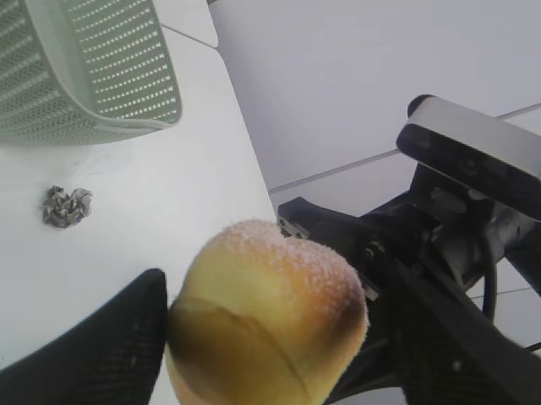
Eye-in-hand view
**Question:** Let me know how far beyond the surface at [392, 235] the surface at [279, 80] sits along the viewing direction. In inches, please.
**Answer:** Approximately 25.7 inches

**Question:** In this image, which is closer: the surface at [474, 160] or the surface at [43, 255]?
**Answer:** The surface at [474, 160]

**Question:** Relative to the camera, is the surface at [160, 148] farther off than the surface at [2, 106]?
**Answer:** Yes

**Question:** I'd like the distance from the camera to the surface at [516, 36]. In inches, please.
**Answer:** Approximately 28.8 inches

